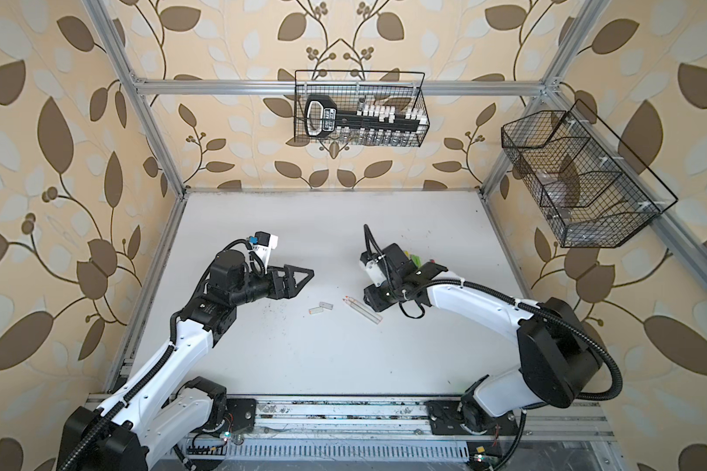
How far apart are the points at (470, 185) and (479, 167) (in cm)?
8.9
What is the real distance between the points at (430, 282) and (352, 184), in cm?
71.1
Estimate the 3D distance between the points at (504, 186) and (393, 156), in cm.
43.0
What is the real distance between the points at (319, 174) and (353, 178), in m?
0.133
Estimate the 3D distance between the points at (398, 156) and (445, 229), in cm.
30.6
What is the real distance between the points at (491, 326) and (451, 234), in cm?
62.4
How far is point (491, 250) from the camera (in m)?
1.059
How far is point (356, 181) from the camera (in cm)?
125.5
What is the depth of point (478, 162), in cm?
117.0
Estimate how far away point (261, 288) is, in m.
0.678
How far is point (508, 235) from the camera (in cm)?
114.7
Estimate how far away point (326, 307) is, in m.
0.931
